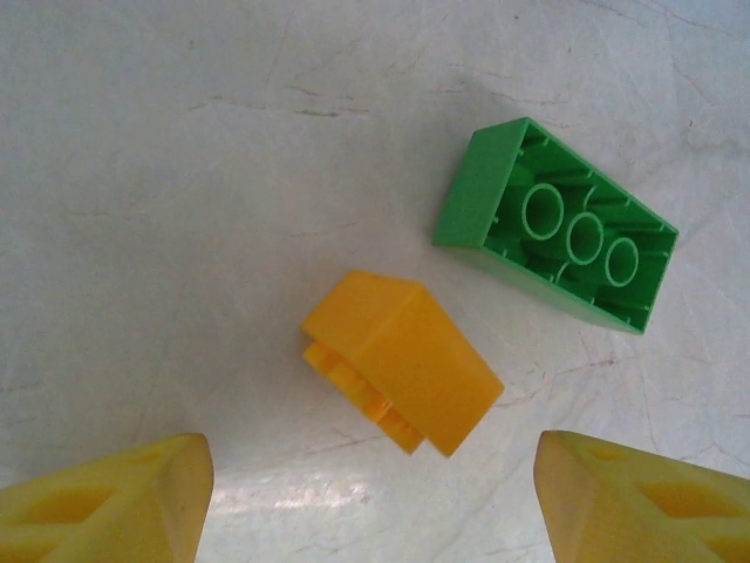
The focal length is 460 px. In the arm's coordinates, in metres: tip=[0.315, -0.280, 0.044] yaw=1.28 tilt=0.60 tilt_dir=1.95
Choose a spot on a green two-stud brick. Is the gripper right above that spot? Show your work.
Green two-stud brick: at (532, 214)
Where the gripper would land: (328, 420)
Gap right in the image ≈ 0.048 m
Gap up in the image ≈ 0.050 m
Image right, in the arm's axes = (cos(yaw), sin(yaw)) = (cos(1.28), sin(1.28)) = (0.287, 0.958)
Image up, in the arm's axes = (-sin(yaw), cos(yaw)) = (-0.958, 0.287)
Move = gap right · image right + gap up · image up = 0.048 · (0.287, 0.958) + 0.050 · (-0.958, 0.287) = (-0.034, 0.060) m
Goal = tip + move = (0.315, -0.280) + (-0.034, 0.060) = (0.281, -0.220) m
Distance to move = √((-0.034)² + 0.060²) = 0.069 m
Lined up (within 0.02 m)? 0.069 ≥ 0.02, so no
